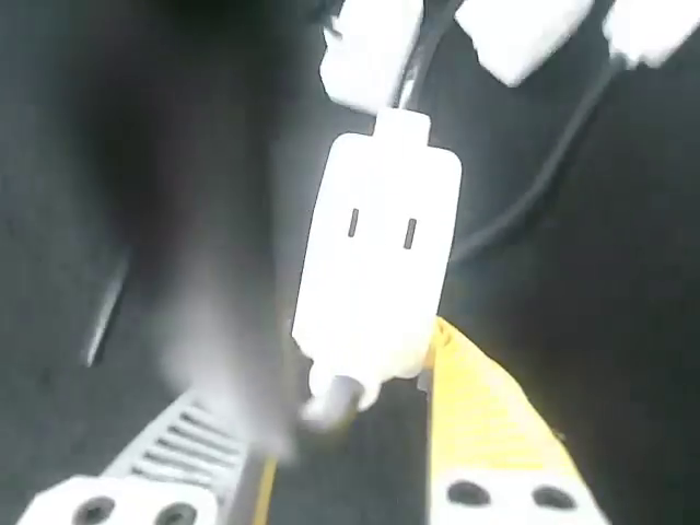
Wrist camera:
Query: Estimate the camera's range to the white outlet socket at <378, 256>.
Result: 11.0 centimetres
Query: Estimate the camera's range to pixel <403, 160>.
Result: 11.4 centimetres
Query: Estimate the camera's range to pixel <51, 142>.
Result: 23.2 centimetres
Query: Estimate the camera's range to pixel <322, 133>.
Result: 21.6 centimetres
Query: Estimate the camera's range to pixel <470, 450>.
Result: 8.4 centimetres
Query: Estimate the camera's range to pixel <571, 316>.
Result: 19.5 centimetres
